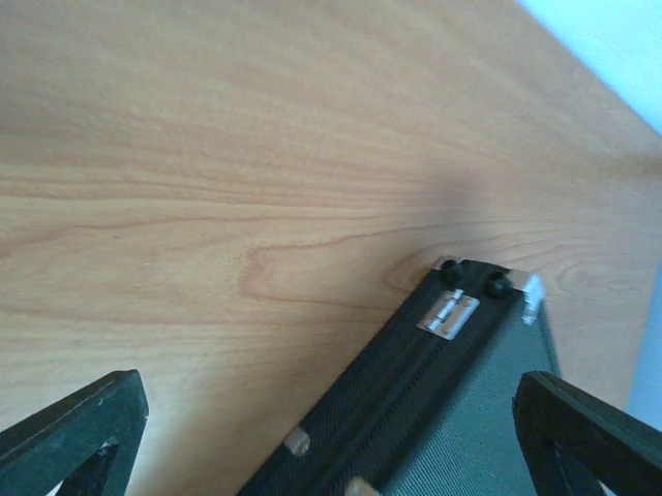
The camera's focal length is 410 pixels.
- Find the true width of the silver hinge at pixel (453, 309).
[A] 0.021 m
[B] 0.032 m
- [A] 0.021 m
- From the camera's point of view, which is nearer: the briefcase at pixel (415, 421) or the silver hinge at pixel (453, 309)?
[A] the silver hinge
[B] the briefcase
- [B] the briefcase
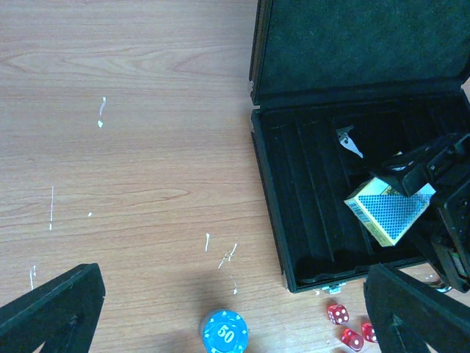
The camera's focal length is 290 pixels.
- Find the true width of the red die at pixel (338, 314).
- 0.020 m
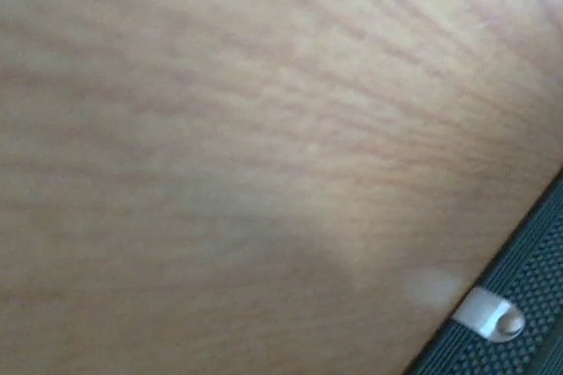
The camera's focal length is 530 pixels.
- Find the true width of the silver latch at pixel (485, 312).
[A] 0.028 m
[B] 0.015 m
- [B] 0.015 m
